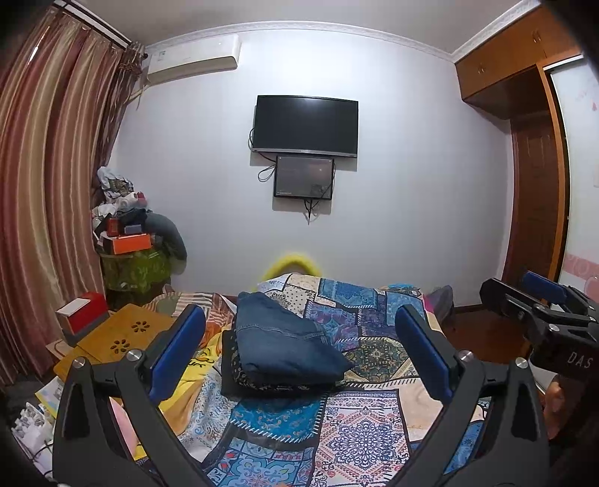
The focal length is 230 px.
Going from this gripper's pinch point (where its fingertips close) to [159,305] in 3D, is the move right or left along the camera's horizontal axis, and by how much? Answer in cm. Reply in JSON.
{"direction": "left", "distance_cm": 70.6}

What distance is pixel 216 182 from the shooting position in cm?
155.6

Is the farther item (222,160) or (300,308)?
(222,160)

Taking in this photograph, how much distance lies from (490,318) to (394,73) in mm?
2454

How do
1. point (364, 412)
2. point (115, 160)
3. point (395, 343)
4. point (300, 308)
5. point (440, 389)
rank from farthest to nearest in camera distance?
1. point (115, 160)
2. point (300, 308)
3. point (395, 343)
4. point (364, 412)
5. point (440, 389)

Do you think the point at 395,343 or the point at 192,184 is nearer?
the point at 395,343

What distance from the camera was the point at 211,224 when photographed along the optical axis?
5.277 feet

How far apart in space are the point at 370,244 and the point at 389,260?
0.208 metres

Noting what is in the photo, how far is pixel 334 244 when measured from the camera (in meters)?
1.654

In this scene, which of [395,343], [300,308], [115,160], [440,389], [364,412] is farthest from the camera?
[115,160]

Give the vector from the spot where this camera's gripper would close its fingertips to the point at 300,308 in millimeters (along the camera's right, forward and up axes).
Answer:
(2, 676, -201)

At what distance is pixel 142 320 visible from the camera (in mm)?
699

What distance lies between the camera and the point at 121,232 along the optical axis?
3.838ft

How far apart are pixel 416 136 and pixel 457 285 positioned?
1367mm

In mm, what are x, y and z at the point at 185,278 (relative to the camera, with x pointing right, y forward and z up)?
(-925, 1678, -287)

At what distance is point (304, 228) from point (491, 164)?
1919mm

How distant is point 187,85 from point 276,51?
0.779m

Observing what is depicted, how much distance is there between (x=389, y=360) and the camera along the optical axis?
0.515 meters

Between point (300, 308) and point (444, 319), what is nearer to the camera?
point (300, 308)

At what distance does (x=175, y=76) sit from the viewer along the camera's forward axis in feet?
4.485

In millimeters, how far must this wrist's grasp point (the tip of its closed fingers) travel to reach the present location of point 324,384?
453

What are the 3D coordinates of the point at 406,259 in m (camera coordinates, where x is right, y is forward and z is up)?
(0.844, 1.689, -0.137)

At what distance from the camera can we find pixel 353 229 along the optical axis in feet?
5.370

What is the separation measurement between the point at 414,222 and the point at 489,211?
0.913 meters

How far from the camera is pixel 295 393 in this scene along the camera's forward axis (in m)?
0.458

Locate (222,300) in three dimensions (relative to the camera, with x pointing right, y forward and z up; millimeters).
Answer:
(-379, 1060, -283)

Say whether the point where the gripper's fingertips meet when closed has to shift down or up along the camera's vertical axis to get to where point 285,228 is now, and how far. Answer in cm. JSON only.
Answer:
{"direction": "up", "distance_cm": 13.5}
